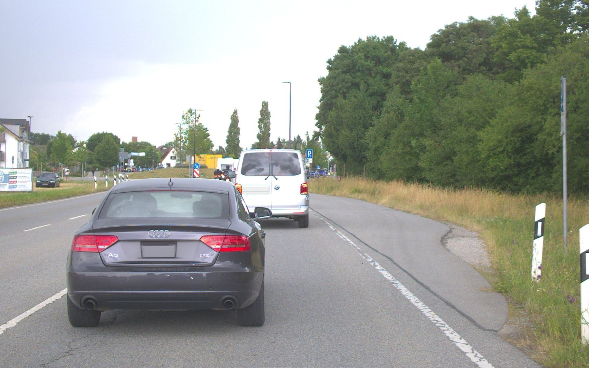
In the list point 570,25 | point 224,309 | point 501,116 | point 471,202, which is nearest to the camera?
point 224,309

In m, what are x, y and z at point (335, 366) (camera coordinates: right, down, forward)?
(0.33, 1.41, 8.03)

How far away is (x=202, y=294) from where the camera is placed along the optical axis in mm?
8826

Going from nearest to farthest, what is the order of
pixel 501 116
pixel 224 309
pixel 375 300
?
pixel 224 309 → pixel 375 300 → pixel 501 116

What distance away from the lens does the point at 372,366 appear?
26.3 ft

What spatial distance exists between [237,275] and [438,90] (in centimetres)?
5105

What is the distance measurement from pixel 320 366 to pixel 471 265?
8814 mm

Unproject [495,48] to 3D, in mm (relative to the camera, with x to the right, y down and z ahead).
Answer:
(15083, -9707, 78005)

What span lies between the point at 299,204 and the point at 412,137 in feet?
116

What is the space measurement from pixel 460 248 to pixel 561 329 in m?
11.8

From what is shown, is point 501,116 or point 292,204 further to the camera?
point 501,116

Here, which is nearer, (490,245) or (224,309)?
(224,309)

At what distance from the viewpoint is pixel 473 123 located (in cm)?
5303

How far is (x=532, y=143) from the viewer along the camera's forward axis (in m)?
44.4

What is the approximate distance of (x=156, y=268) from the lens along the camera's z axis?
29.0 feet

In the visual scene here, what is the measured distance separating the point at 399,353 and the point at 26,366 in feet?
9.90

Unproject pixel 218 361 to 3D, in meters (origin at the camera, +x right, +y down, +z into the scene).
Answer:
(-0.58, 1.42, 8.30)

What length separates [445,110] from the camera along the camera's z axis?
2281 inches

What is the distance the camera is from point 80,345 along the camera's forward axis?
8.90 m

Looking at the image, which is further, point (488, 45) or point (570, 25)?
point (488, 45)

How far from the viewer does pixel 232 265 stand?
891 centimetres

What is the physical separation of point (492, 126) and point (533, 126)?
2625 millimetres

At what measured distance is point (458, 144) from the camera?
5552 centimetres
